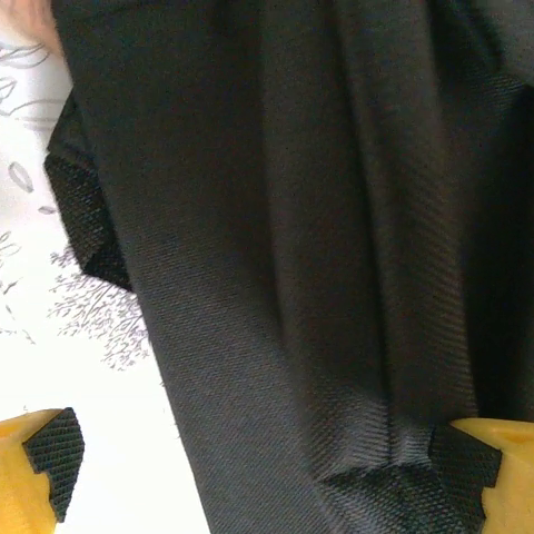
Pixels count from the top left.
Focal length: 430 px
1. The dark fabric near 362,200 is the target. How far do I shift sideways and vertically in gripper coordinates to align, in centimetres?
Right: 1.6 cm; up: 4.4 cm
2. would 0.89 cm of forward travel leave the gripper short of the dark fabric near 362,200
Yes
